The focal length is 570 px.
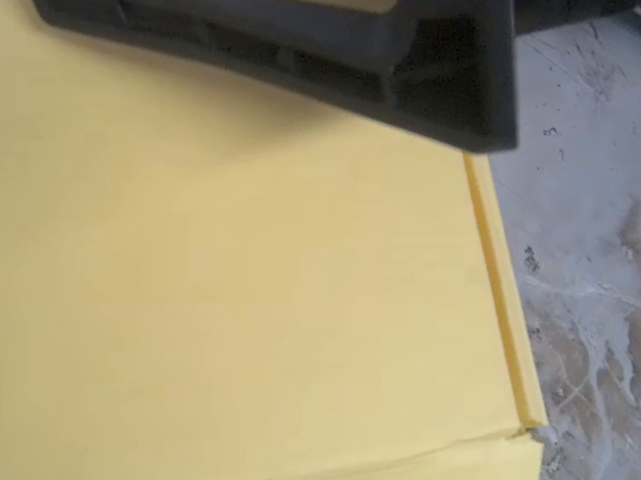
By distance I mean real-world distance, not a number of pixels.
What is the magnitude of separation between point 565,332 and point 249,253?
13.7 centimetres

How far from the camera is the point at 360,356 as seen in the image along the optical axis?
0.375 ft

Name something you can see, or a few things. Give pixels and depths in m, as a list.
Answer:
- yellow paper box (76,315): 0.093 m

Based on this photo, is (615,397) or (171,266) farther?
(615,397)

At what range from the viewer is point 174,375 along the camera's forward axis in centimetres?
9.7

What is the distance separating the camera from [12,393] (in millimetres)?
84

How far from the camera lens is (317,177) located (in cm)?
12.4

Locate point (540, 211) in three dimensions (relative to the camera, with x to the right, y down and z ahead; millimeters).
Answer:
(79, -8, 222)

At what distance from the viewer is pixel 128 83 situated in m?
0.111

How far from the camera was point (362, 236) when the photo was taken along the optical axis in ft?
0.407

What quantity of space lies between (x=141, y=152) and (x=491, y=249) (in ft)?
0.267

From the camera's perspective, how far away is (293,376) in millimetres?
107

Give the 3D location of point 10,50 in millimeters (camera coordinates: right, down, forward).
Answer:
(-56, -32, 103)

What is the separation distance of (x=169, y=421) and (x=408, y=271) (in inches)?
2.35

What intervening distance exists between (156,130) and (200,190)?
0.014m

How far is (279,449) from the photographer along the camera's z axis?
100 mm

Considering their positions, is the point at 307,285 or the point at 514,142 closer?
the point at 514,142
